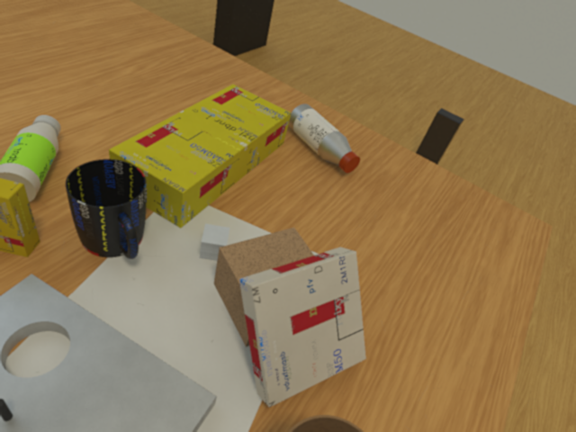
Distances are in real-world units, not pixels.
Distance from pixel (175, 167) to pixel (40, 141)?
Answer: Approx. 0.159 m
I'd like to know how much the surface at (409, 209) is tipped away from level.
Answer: Approx. 0 degrees
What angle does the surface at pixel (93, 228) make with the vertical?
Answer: Approx. 2 degrees
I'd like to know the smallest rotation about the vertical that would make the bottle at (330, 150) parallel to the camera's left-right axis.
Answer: Approx. 54 degrees
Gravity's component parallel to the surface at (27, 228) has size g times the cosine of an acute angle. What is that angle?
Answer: Approx. 0 degrees
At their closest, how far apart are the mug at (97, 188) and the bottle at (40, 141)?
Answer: Approx. 0.056 m
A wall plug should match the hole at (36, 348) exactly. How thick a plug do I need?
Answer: Approx. 0.049 m
